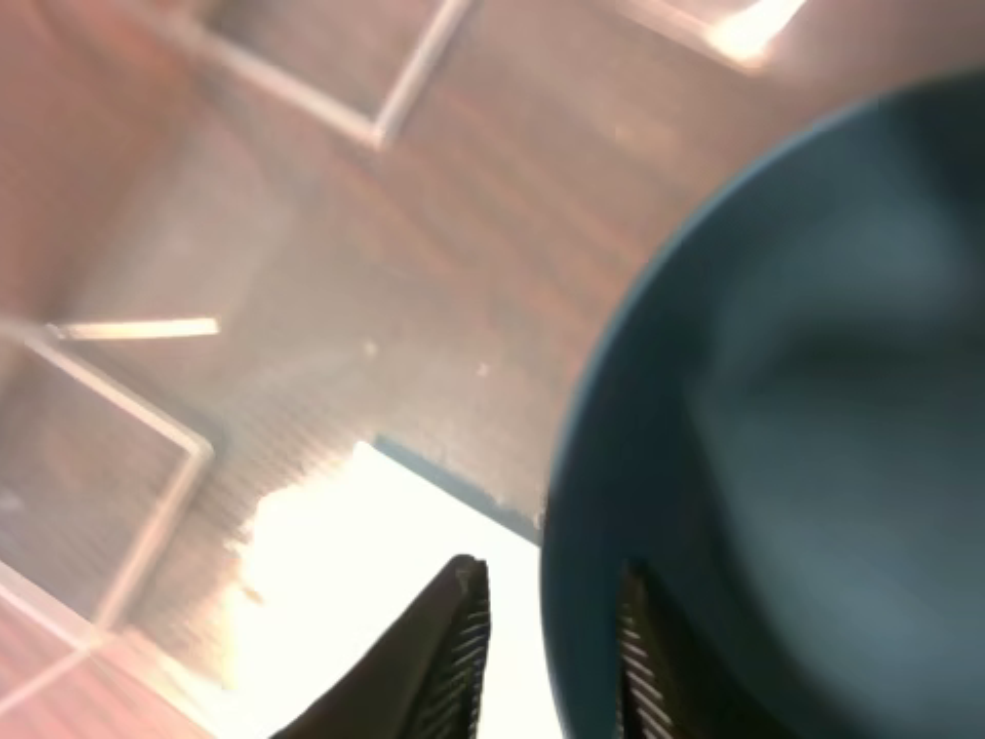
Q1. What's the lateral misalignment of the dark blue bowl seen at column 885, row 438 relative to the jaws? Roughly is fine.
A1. right by 85 millimetres

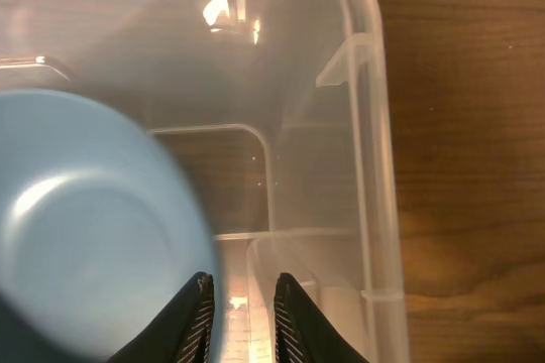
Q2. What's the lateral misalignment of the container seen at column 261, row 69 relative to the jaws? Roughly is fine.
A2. right by 13 millimetres

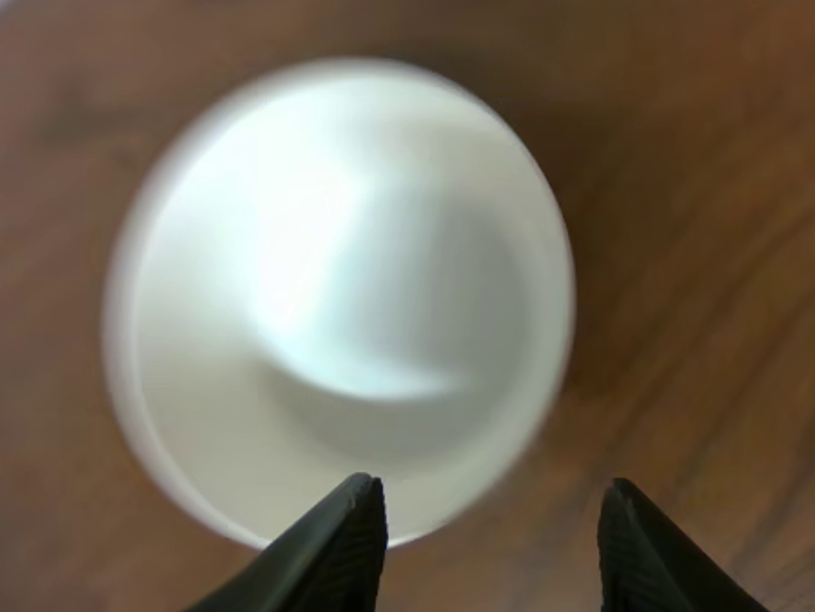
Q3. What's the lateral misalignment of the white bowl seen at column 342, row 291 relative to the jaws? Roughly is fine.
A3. left by 46 millimetres

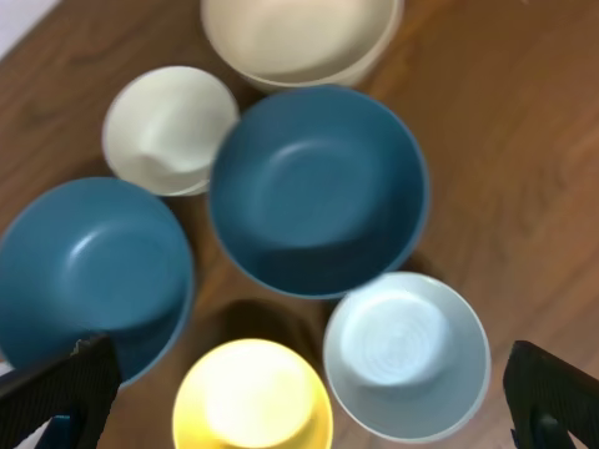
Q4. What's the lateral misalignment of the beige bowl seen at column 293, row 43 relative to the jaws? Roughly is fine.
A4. left by 15 millimetres

